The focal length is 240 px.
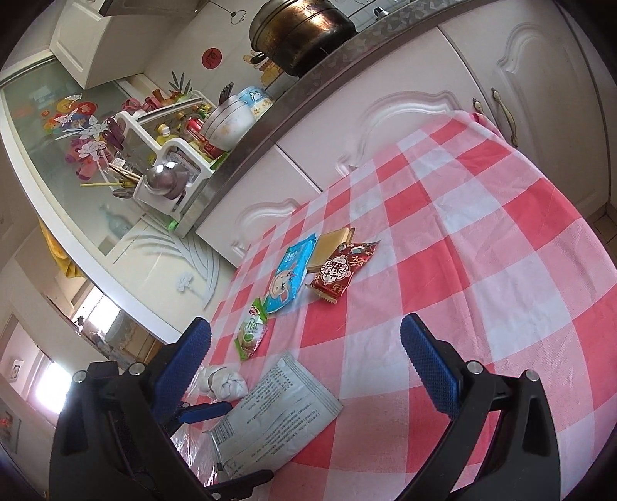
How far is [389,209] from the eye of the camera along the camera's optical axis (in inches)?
10.50

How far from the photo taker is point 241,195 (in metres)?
0.556

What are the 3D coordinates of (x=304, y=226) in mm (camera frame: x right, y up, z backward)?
(-2, 46, -438)

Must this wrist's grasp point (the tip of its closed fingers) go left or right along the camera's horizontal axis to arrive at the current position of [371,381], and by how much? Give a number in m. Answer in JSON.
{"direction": "right", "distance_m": 0.045}

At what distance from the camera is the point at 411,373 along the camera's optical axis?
0.125m

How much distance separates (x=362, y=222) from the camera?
293mm

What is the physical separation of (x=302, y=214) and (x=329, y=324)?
31.5 cm

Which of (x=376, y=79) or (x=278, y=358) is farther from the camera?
(x=376, y=79)

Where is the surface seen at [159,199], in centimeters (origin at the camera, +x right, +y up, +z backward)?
(-39.7, 14.1, -54.4)

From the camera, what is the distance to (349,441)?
0.384 feet

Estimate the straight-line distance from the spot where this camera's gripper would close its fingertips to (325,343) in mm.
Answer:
88

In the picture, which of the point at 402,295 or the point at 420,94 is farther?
the point at 420,94

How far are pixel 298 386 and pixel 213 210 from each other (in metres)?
0.547

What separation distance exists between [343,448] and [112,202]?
2.823 feet

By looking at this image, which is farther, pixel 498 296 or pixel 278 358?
pixel 278 358

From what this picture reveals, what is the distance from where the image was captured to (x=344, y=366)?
0.168m

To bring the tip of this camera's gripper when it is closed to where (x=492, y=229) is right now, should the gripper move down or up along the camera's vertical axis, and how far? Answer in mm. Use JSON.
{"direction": "up", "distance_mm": 54}

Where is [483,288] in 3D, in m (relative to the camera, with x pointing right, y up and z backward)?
(0.117, -0.024, -0.122)

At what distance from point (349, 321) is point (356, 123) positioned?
35.9cm

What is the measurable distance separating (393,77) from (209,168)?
0.447 metres

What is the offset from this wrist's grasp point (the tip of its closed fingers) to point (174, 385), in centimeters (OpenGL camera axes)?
(-5.0, -1.3, 6.1)

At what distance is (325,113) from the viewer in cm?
38.7

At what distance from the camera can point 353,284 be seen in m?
0.229

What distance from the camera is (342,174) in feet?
1.529

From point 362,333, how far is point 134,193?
658mm

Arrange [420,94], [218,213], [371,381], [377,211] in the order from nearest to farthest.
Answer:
[371,381]
[377,211]
[420,94]
[218,213]

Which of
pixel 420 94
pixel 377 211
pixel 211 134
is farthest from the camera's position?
pixel 211 134
